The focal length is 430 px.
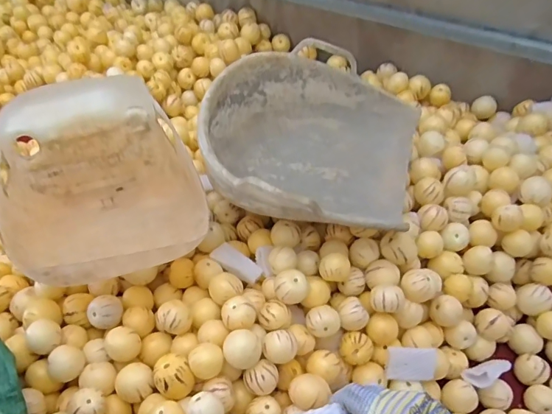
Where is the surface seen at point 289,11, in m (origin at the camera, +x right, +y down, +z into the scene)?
(0.038, -0.603, 1.448)

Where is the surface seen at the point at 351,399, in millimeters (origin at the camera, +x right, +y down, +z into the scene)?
(58, 150, 324)

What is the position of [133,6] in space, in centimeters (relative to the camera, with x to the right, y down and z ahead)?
(-53.3, -73.6, 169.8)

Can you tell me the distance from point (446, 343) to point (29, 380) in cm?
75.9

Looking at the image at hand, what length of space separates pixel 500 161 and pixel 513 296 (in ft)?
0.976

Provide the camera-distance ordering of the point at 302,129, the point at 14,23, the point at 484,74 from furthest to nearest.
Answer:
the point at 14,23 → the point at 484,74 → the point at 302,129

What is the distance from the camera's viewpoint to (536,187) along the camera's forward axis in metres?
0.920

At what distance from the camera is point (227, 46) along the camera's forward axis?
139.6 cm

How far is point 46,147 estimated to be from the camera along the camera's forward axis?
89.6 centimetres

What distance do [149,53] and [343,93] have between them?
719 mm

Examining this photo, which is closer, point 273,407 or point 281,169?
point 273,407

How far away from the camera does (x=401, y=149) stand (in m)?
0.920

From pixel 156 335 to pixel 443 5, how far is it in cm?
109.3

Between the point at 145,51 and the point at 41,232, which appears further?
the point at 145,51

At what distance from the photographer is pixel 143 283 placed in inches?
31.12

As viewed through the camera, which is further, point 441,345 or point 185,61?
point 185,61

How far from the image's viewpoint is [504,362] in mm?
822

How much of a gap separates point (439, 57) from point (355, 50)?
0.820ft

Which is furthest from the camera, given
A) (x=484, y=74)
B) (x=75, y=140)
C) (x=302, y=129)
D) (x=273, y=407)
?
(x=484, y=74)

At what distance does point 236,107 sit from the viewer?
99.0cm

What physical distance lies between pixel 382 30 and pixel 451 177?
62.6cm

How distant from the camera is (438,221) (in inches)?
35.20

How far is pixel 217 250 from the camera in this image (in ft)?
2.719
